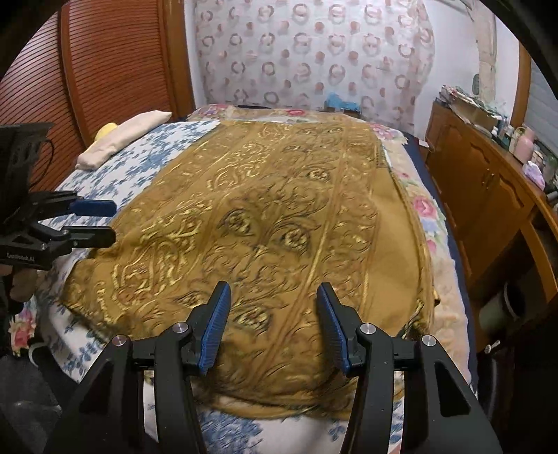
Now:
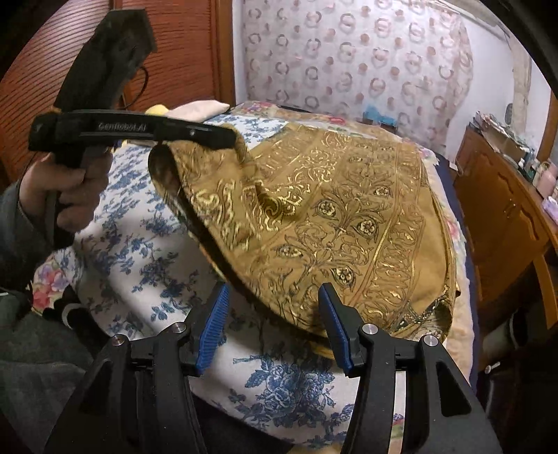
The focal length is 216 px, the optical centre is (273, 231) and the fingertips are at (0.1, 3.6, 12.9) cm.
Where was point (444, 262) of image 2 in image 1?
[414, 265]
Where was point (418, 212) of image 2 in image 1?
[368, 203]
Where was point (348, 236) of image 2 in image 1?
[271, 255]
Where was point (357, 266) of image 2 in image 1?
[281, 294]
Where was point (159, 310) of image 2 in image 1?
[85, 351]
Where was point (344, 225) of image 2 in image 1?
[263, 240]
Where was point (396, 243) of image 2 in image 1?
[341, 252]
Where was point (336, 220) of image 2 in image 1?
[253, 236]
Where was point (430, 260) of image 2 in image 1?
[392, 268]
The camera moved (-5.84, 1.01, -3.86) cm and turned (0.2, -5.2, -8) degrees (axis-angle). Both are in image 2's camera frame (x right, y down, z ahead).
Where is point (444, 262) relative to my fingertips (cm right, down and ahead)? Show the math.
Match in image 1: (414, 265)
Lens distortion: large, but it mostly cancels out here
Without the rotation = (414, 265) rotated by (-0.2, 5.2, 8) degrees = (437, 290)
Parallax in y = 290 - 262 = 28 px
Pixels from centre = 290 - 231 = 59 px
Depth = (focal length * move down - pixels from centre * move ahead) / parallax = (216 * 1.01 - 59 * (-3.86)) / 28 = (218.16 - (-227.74)) / 28 = 445.9 / 28 = 15.9 cm
Right of the camera: about 16.6 cm
Down from the camera: about 2.9 cm
Offset = (right, down, depth) - fingertips = (16.6, 2.9, 15.9) - (0.1, 3.6, 12.9) = (16.5, -0.7, 3.0) cm
Would the fingertips close on that exact spot? no
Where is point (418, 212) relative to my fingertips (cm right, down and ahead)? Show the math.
Match in image 1: (368, 203)
Lens distortion: too large to triangulate
Estimated depth: about 19.2 cm
Right of the camera: about 15.5 cm
Down from the camera: about -2.1 cm
Offset = (right, down, depth) - fingertips = (15.5, -2.1, 19.2) - (0.1, 3.6, 12.9) = (15.4, -5.7, 6.3) cm
Would the fingertips close on that exact spot? no
